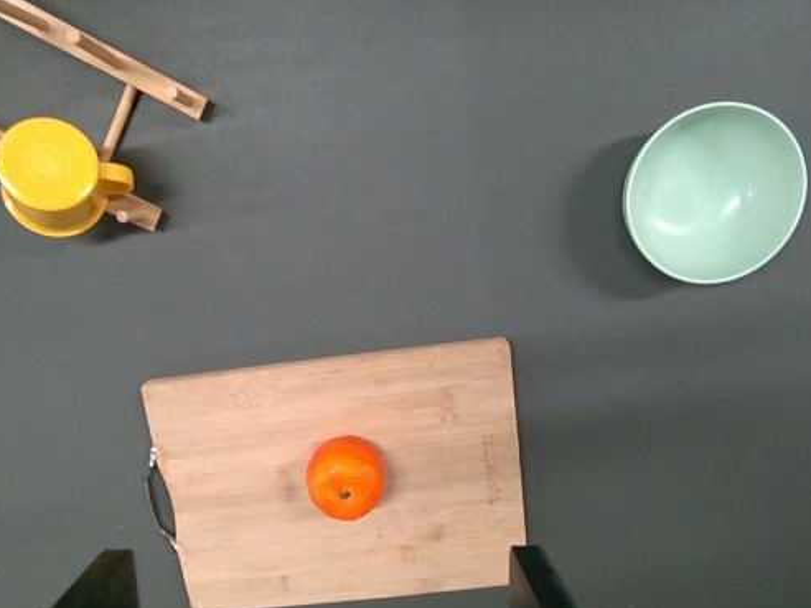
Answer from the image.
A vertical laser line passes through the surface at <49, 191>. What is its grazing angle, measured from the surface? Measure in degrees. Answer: Around 61 deg.
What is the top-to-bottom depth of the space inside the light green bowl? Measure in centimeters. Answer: Around 3.7 cm.
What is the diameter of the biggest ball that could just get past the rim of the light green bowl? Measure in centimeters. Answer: Around 12.4 cm.
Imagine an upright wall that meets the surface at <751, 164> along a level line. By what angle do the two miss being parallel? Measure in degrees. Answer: Around 49 deg.
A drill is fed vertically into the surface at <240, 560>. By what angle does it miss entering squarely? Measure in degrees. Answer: Around 1 deg.
